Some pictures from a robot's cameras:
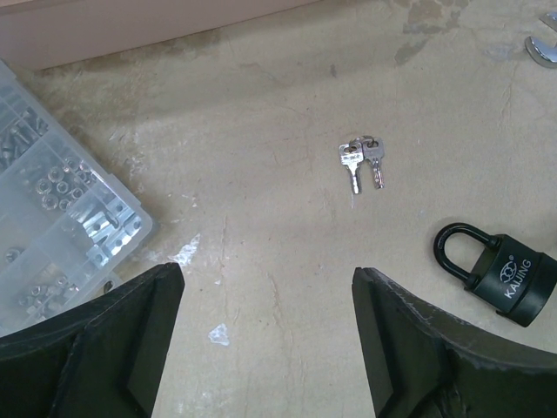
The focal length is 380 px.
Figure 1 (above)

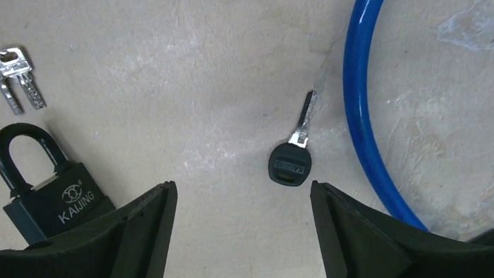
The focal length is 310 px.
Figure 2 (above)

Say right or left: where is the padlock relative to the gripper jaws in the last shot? left
